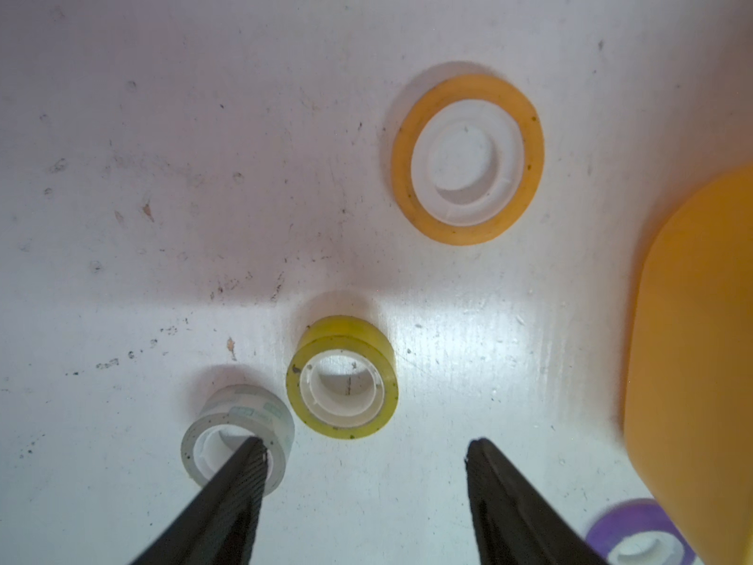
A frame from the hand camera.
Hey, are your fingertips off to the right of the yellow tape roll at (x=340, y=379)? yes
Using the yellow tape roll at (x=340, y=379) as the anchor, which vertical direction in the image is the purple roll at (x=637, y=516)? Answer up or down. down
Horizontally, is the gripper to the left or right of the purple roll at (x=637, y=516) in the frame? left
